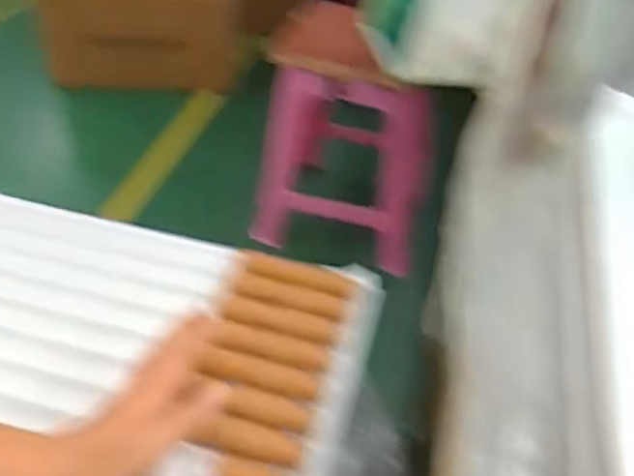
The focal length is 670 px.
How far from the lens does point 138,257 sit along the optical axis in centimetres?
64.7

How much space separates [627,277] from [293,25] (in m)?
0.974

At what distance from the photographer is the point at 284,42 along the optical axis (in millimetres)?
1368

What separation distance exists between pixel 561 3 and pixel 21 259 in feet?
1.790

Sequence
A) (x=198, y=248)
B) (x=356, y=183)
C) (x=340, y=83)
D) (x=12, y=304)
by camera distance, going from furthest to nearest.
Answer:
(x=356, y=183)
(x=340, y=83)
(x=198, y=248)
(x=12, y=304)

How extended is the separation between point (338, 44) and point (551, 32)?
0.767 metres

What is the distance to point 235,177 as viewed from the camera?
6.347 ft

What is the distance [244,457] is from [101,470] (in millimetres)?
126

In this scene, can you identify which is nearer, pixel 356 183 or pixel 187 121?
pixel 356 183

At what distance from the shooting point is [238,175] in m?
1.928

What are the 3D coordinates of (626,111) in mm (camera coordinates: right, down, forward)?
(248, -101, 542)

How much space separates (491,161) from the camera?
0.628 metres

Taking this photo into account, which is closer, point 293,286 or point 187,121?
point 293,286

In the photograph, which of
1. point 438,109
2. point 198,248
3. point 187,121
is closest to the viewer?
point 198,248

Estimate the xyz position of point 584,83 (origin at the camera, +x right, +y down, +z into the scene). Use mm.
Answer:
(232, -134, 587)

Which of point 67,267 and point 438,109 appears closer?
point 67,267

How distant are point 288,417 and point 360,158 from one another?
4.663 ft

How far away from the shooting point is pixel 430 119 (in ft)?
5.070

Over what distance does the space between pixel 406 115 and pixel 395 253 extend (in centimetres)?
32.5

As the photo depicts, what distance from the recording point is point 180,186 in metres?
2.028

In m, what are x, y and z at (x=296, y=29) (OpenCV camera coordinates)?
(-0.043, -0.426, 1.374)

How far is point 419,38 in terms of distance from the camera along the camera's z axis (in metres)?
0.581

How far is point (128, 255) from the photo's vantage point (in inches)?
25.50
